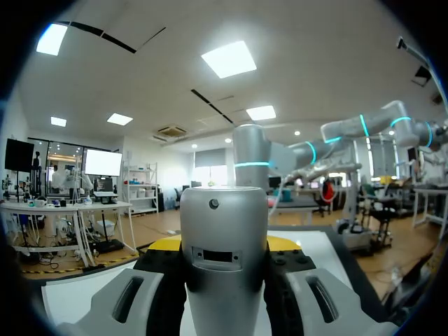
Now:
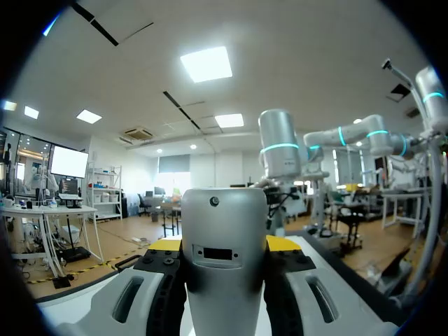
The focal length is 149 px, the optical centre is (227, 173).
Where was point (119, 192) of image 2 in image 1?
[155, 188]
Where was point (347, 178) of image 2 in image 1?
[381, 170]
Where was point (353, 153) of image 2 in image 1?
[386, 143]
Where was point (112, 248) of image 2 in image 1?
[145, 240]
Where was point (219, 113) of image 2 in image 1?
[250, 106]
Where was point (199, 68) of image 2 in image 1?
[222, 64]
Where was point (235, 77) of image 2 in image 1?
[259, 70]
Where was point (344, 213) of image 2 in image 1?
[376, 208]
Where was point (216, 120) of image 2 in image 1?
[248, 113]
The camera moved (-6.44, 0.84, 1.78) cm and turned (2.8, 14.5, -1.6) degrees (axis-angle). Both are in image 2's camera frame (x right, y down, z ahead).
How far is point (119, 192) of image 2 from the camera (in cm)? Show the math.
Same point in image 1: (155, 188)
Lens distortion: too large to triangulate
Depth ≈ 392.9 cm
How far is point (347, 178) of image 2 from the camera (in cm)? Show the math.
Same point in image 1: (381, 170)
Lens distortion: too large to triangulate
Depth ≈ 370.8 cm
